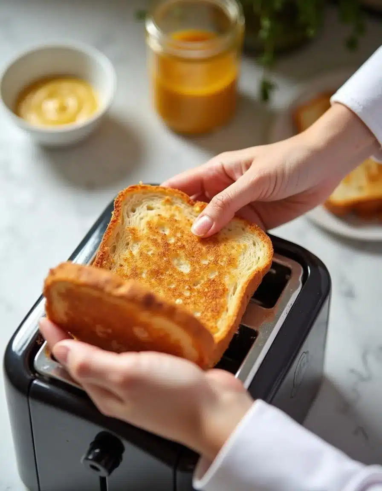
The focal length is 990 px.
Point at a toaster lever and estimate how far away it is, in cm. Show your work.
Position in the image: (103, 454)
Edge pixels: (93, 472), (114, 436)
Size in the image = sqrt((114 - 93)^2 + (472 - 436)^2) = 42 px
Physical size: about 2.8 cm
Distance = focal length * physical size / size in the image = 990 * 2.8 / 42 = 66.0 cm
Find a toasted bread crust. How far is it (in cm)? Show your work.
Position in the image: (198, 206)
Edge pixels: (115, 203), (249, 298)
Size in the image = sqrt((249 - 115)^2 + (298 - 203)^2) = 164 px
Physical size: about 11.9 cm
Distance = focal length * physical size / size in the image = 990 * 11.9 / 164 = 71.8 cm
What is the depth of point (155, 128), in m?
1.021
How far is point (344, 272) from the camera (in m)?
0.913
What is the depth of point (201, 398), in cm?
62.5
